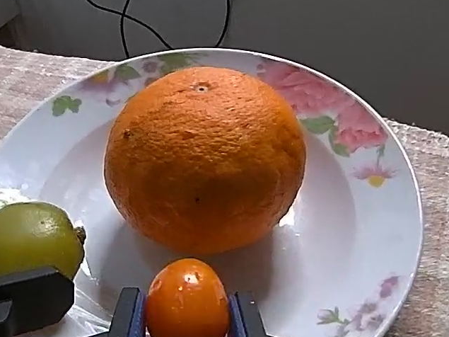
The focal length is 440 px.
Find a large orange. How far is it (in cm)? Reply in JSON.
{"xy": [204, 156], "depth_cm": 13.0}
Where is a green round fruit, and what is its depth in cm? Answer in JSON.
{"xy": [23, 236], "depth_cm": 12.8}
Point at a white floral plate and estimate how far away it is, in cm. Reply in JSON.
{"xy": [329, 277], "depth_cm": 14.7}
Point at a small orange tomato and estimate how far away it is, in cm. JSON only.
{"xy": [184, 309], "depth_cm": 11.0}
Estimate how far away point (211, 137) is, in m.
0.131
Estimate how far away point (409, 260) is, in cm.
13.0
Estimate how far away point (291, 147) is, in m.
0.141
